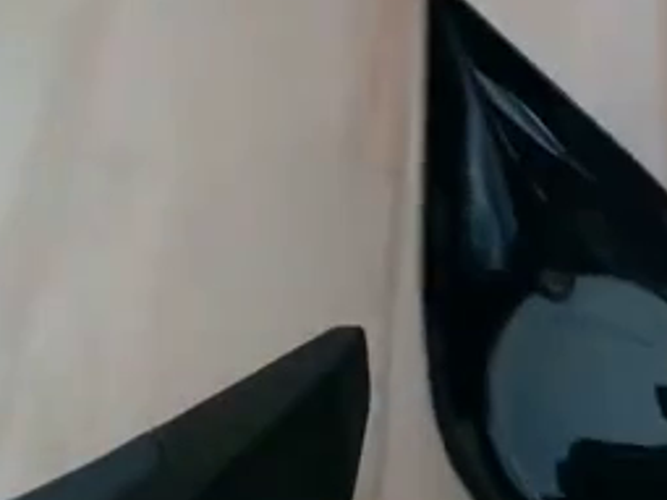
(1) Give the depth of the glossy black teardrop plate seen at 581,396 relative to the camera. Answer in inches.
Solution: 5.4in
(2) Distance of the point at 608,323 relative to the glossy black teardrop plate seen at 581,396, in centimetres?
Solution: 1.3cm
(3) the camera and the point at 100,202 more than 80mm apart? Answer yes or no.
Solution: yes
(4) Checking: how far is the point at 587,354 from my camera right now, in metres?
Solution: 0.137m
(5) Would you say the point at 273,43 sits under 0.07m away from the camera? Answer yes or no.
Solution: no
